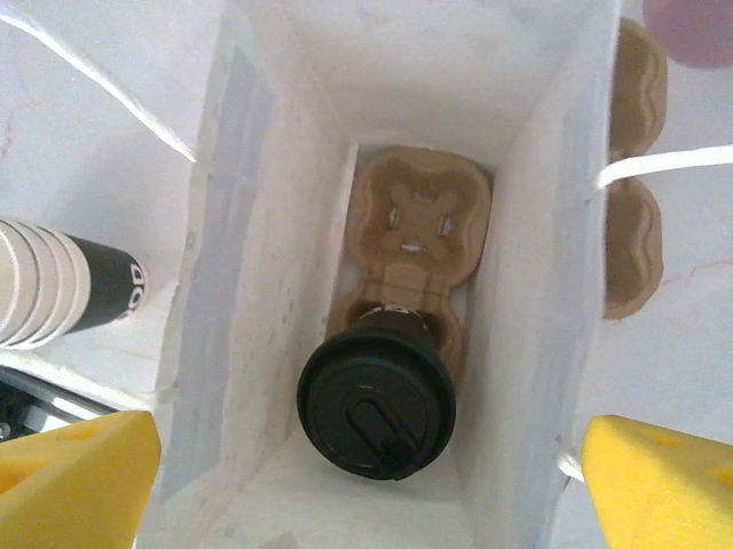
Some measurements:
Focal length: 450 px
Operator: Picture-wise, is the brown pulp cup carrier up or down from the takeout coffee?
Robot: up
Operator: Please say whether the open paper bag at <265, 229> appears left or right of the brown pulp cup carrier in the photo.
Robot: left
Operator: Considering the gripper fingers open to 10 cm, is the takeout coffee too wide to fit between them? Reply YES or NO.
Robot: NO
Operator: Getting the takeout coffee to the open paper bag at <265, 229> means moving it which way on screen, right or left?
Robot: left
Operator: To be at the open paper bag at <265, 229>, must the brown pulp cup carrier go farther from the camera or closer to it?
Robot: closer
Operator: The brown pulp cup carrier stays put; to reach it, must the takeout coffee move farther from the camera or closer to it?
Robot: farther
